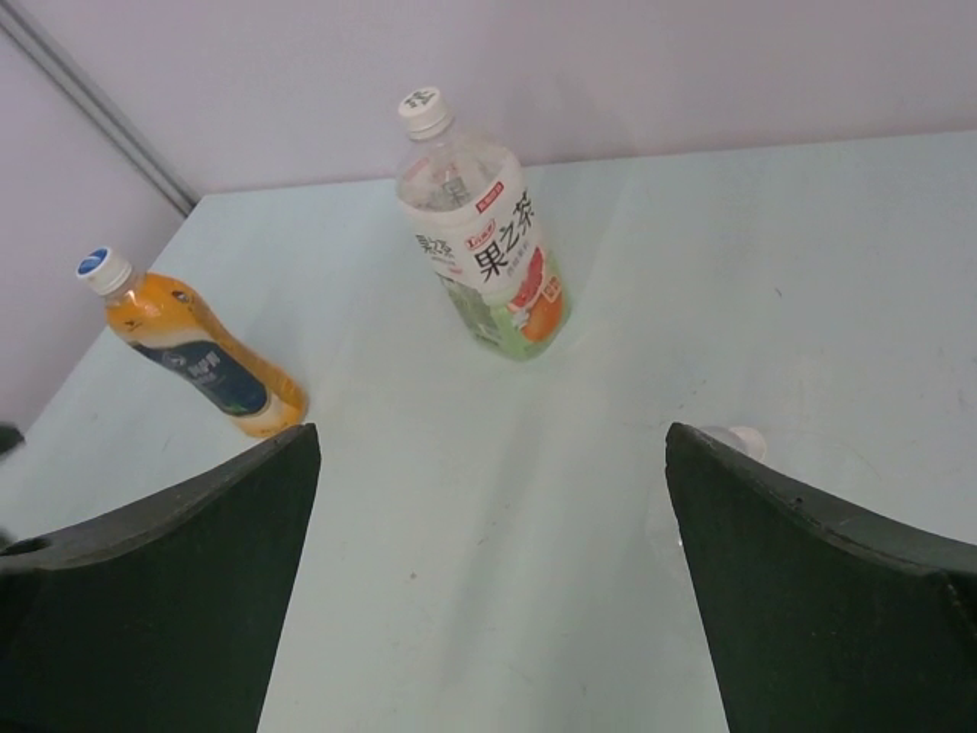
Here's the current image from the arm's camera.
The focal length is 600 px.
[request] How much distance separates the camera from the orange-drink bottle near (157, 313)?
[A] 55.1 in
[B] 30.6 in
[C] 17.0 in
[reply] C
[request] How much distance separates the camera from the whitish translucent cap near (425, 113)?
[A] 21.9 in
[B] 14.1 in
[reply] B
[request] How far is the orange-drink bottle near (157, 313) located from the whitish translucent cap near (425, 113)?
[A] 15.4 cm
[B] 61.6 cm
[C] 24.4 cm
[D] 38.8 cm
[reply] C
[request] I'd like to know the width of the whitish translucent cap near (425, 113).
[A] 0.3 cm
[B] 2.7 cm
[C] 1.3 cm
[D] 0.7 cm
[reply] B
